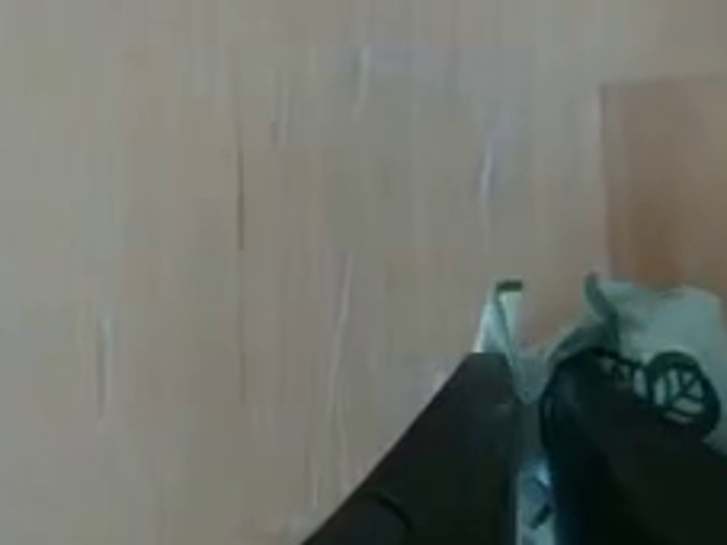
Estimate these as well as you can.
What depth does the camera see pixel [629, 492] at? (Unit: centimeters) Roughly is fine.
7 centimeters

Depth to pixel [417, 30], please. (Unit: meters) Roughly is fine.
0.11 meters

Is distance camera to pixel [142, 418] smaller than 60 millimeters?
nope

